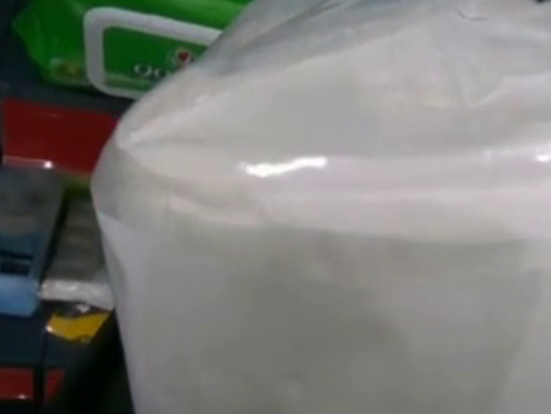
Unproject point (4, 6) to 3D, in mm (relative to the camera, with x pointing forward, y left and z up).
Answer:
(467, 179, 132)

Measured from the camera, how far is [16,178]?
32.23 inches

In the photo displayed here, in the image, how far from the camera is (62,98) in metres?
0.417

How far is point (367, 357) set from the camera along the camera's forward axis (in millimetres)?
69

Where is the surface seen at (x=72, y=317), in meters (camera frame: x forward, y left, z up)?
(0.772, 0.230, -0.128)

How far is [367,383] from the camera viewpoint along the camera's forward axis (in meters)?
0.070

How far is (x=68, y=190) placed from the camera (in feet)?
2.757

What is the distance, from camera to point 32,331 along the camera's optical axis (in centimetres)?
76.3

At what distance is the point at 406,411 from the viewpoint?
0.070 m

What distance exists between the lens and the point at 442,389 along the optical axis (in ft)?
0.227

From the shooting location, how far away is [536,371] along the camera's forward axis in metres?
0.068
